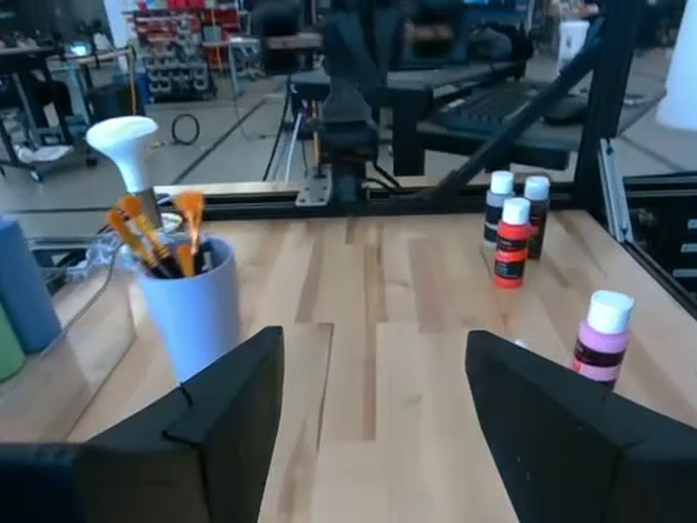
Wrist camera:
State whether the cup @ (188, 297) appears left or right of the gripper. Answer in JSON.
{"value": "left"}
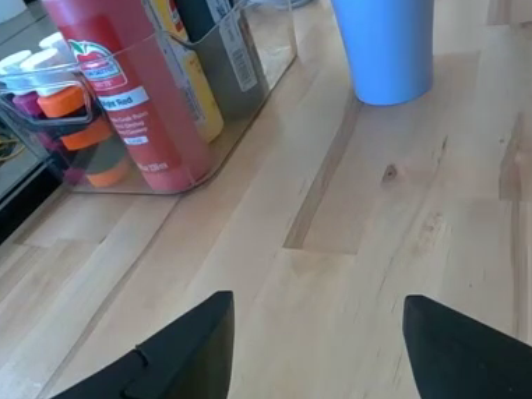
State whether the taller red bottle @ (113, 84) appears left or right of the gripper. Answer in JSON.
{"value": "left"}
